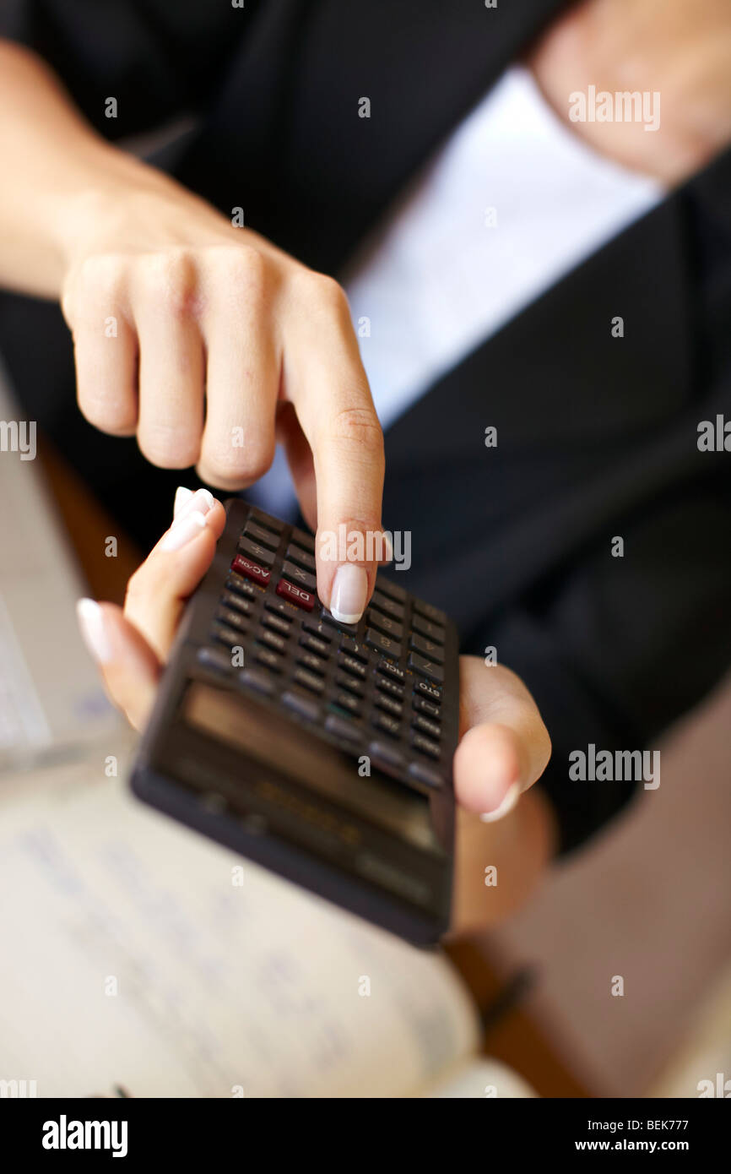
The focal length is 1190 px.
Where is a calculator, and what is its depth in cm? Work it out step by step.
Pixel: (311, 731)
Edges: (226, 505), (424, 942)
Apparent span = sqrt((424 - 226)^2 + (942 - 505)^2) = 480 px
Physical span: about 13.0 cm
Distance = focal length * physical span / apparent span = 1190 * 13.0 / 480 = 32.2 cm
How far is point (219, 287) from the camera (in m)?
0.352
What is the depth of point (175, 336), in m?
0.348
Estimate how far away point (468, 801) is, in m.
0.334
